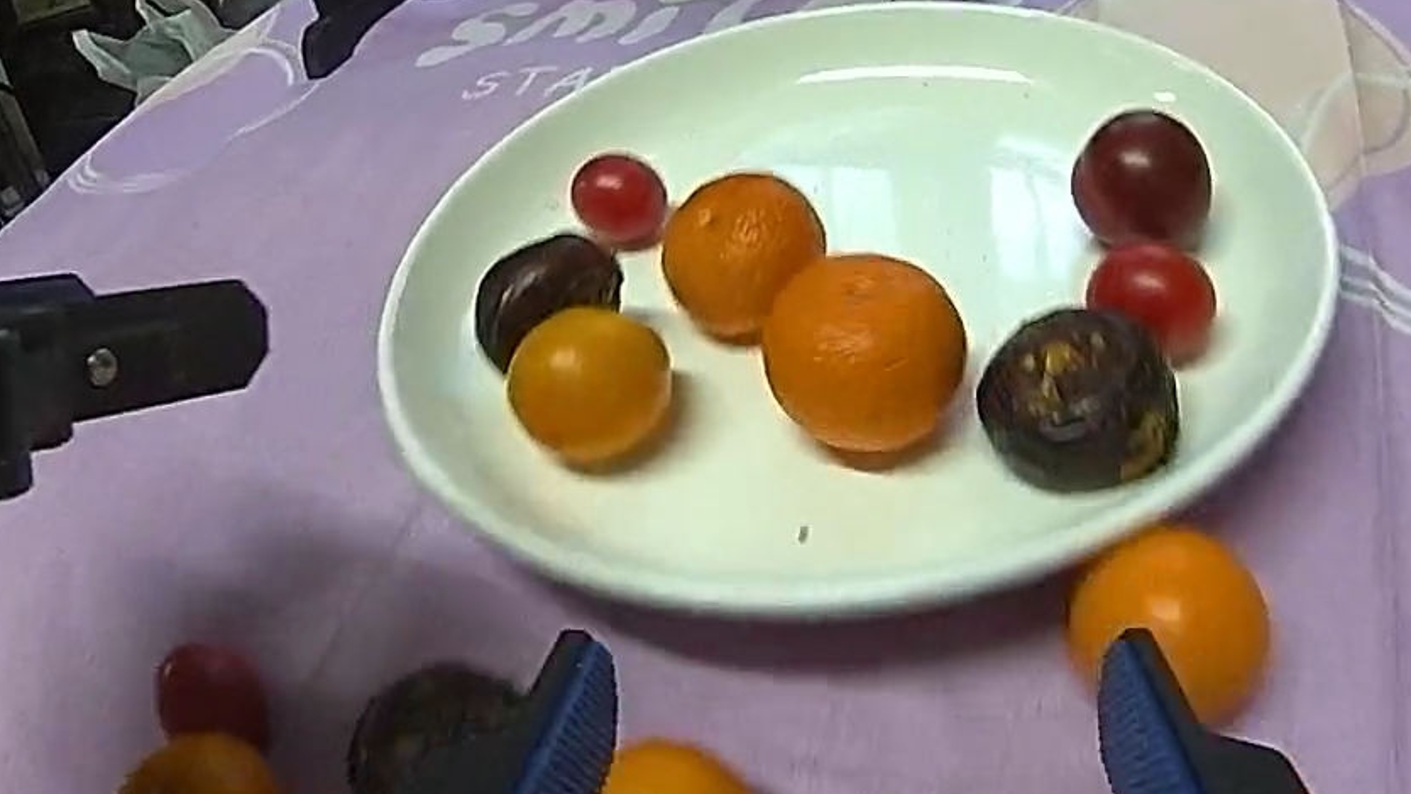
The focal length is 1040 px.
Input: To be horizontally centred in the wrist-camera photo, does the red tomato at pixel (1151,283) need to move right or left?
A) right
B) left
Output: B
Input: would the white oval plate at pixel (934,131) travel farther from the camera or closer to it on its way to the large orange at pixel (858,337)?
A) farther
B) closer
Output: B
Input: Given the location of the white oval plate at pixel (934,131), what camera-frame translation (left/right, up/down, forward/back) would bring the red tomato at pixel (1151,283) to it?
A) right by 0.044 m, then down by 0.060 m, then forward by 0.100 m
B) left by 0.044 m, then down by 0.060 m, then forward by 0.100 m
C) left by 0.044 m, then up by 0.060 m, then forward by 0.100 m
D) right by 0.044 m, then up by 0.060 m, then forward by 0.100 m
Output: C
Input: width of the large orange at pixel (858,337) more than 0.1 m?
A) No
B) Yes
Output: A
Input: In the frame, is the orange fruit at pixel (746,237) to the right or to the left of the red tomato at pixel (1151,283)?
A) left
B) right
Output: A
